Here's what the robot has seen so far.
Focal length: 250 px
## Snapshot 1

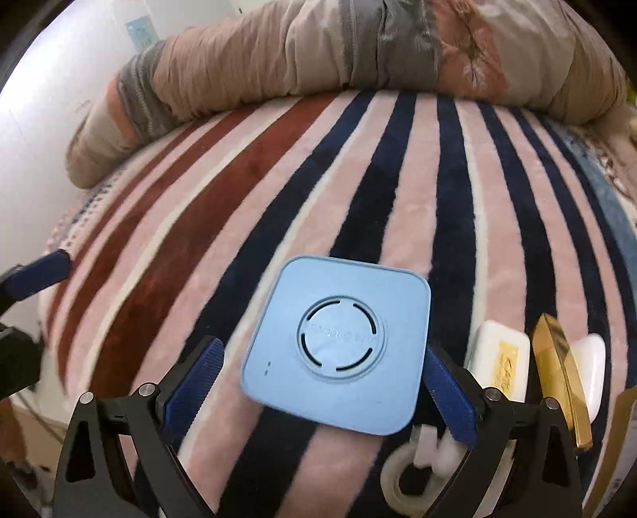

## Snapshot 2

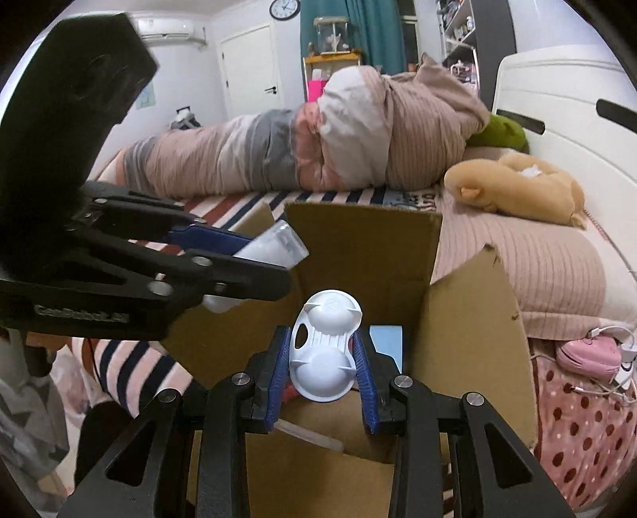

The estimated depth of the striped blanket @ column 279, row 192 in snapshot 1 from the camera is 8.6 inches.
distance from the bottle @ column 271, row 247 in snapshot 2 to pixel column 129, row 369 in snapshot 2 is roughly 13.0 inches
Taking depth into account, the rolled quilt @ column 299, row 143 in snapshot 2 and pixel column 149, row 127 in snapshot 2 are 100.7 inches apart.
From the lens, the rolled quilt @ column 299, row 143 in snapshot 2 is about 22.7 inches away.
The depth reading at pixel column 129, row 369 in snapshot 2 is 10.4 inches.
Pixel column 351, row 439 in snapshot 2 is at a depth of 7.7 inches.
